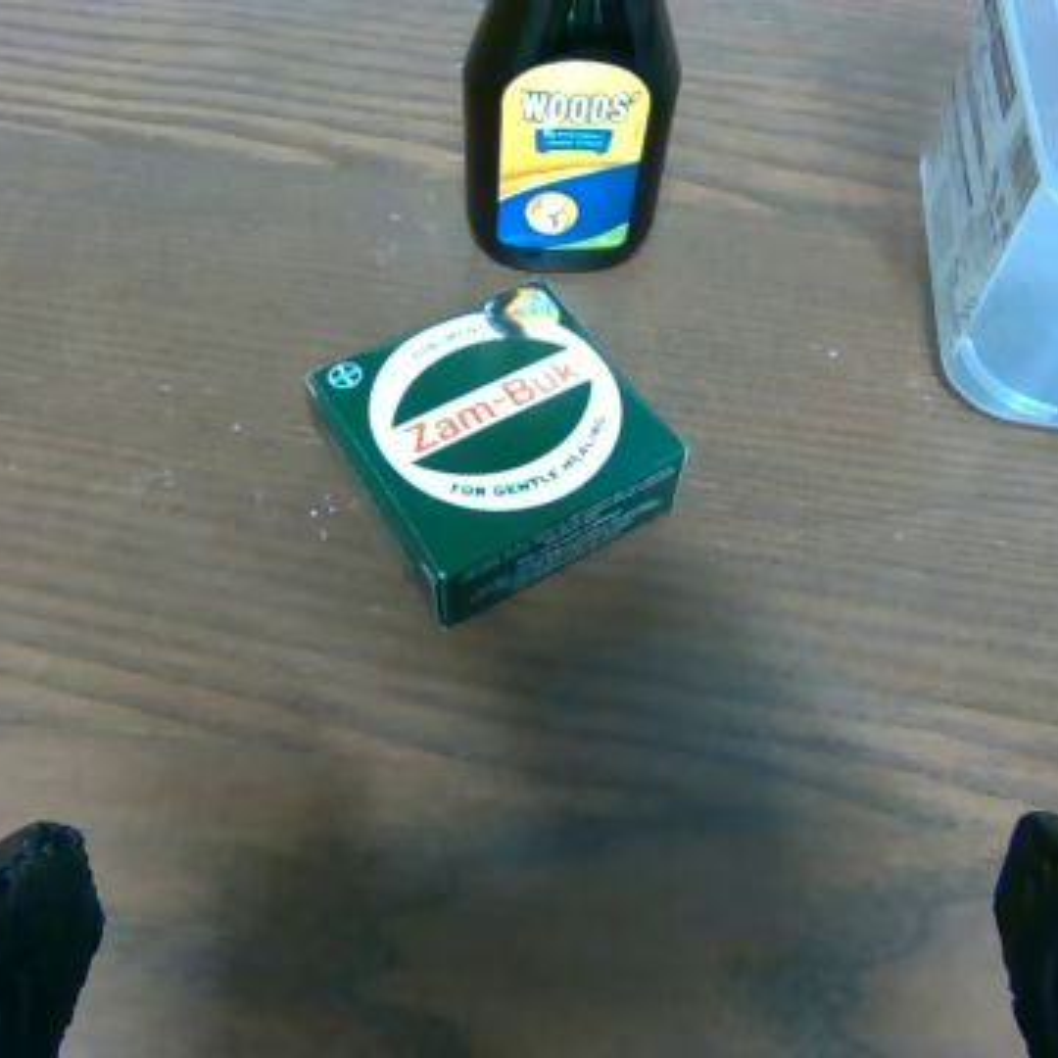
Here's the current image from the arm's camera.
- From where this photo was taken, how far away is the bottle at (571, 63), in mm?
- 219 mm
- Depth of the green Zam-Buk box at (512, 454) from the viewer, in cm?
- 20.9 cm
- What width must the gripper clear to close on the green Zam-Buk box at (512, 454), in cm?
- 6.3 cm
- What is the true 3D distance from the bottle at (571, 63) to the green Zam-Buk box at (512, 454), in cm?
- 9.2 cm
